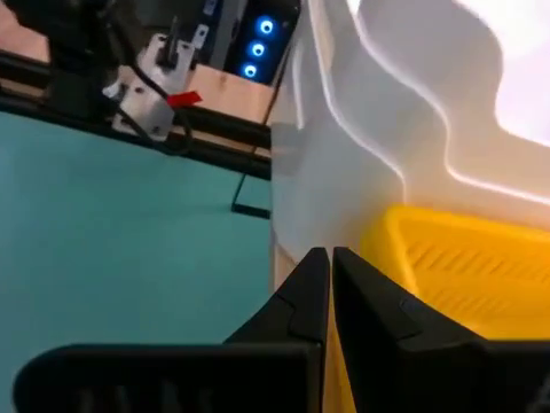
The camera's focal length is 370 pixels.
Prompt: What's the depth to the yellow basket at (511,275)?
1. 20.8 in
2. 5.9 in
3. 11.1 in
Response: 2

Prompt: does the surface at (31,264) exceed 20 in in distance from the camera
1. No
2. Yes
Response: 1

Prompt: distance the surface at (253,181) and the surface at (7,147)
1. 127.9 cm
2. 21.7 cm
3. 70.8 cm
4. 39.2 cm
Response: 2

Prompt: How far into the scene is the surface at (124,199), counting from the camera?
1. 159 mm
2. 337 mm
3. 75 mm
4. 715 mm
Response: 2

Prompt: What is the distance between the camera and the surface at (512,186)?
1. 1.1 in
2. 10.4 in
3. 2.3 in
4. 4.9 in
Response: 4

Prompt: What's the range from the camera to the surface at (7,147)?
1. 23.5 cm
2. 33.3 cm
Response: 2

